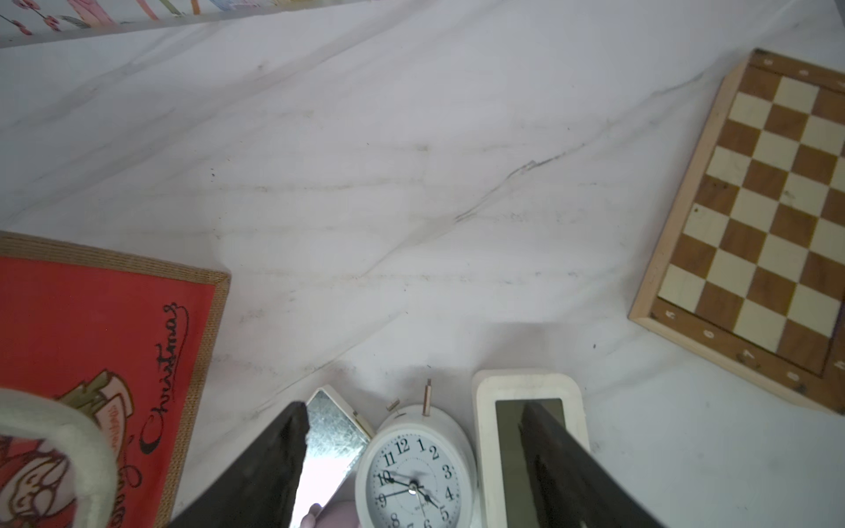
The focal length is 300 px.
From where the picture was taken, the white alarm clock at (418, 477) is about 211 mm away.
Relative to where the jaws point in the wrist view, the white alarm clock at (418, 477) is 141 mm down.
